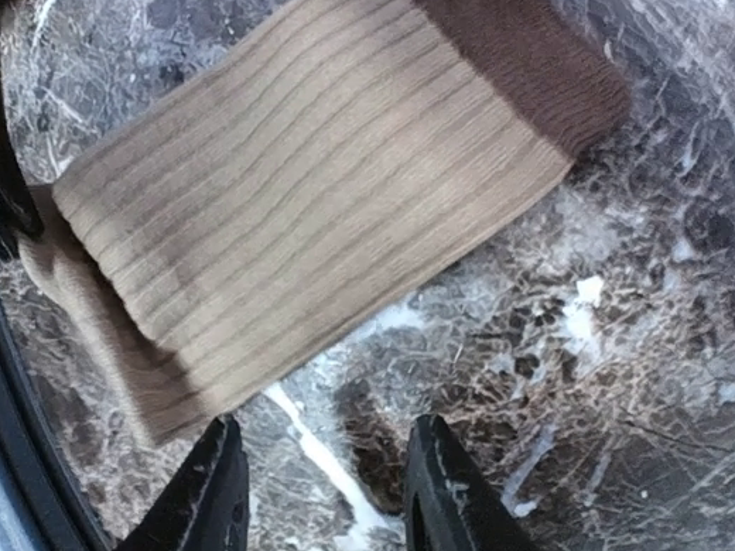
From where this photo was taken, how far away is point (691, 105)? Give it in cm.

approximately 9.5cm

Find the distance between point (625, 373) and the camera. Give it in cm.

approximately 10.0cm

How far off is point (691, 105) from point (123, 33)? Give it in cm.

approximately 17.6cm

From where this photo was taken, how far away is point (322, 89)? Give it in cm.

approximately 10.9cm

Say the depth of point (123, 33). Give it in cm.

approximately 14.0cm

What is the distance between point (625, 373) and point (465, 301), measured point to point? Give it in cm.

approximately 4.2cm

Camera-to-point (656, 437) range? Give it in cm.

approximately 9.8cm

